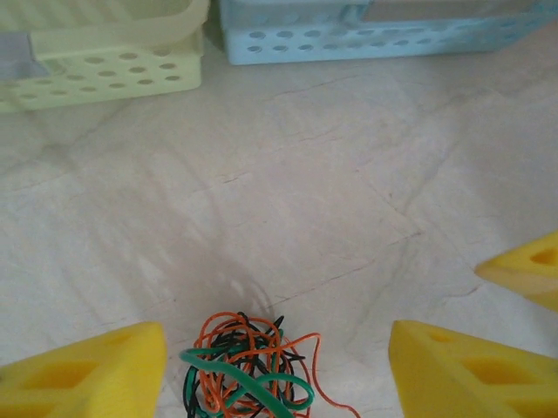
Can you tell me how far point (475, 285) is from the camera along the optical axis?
0.740 ft

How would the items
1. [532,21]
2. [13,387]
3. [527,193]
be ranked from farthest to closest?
1. [527,193]
2. [532,21]
3. [13,387]

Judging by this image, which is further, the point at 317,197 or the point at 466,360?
the point at 317,197

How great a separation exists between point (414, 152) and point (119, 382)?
212 millimetres

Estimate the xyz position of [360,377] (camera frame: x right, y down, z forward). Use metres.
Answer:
(0.054, 0.105, 0.212)

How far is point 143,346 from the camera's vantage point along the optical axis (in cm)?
8.0

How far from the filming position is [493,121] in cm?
23.4

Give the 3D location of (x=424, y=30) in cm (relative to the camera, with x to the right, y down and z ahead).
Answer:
(8.2, -9.8, 18.4)

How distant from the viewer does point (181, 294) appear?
201mm

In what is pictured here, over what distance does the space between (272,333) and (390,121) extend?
154 mm

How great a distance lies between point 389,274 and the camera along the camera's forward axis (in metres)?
0.22

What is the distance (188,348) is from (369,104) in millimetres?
186

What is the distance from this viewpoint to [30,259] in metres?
0.19

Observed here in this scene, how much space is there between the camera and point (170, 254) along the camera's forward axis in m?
0.20

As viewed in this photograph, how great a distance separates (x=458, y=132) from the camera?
23.0cm

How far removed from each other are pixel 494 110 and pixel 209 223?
20.8 centimetres

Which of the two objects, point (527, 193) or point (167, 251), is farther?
point (527, 193)
